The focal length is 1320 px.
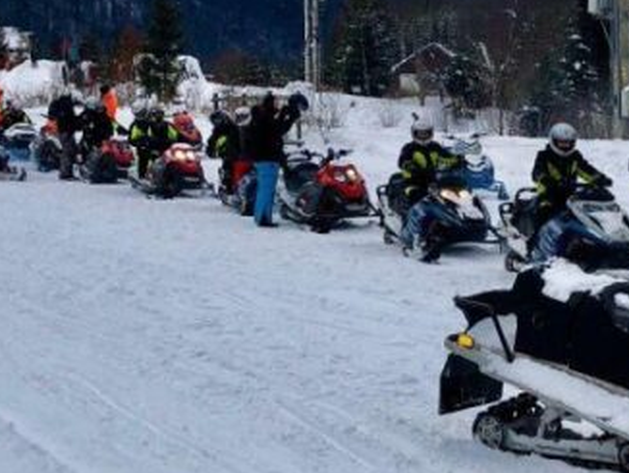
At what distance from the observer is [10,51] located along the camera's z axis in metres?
73.6

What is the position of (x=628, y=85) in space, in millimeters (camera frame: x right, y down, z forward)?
(4870, -2350, 20119)

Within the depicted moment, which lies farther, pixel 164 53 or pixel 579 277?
pixel 164 53

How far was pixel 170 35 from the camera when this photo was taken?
174 ft

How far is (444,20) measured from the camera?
7145 centimetres

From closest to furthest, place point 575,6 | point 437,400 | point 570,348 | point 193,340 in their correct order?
point 570,348 < point 437,400 < point 193,340 < point 575,6

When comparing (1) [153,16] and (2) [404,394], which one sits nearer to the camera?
(2) [404,394]

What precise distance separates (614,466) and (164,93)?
41.6m

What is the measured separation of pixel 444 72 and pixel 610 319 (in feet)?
170

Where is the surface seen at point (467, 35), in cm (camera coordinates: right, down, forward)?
(680, -892, 5812)

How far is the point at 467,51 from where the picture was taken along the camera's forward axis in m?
55.4

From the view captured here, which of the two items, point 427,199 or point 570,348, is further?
point 427,199

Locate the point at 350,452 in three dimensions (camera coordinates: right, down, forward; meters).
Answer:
(0.15, 0.90, 5.50)

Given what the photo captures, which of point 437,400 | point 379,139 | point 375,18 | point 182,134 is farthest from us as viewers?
point 375,18

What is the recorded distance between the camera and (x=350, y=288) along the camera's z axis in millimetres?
10260

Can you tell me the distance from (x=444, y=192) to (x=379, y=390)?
5596 millimetres

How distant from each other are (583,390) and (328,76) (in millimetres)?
61736

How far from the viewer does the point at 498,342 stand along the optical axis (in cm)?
561

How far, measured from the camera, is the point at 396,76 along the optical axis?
6484cm

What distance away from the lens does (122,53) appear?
6367 centimetres

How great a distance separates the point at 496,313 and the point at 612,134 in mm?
19274

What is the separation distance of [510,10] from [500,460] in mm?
53395

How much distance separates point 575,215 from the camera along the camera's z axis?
10057mm
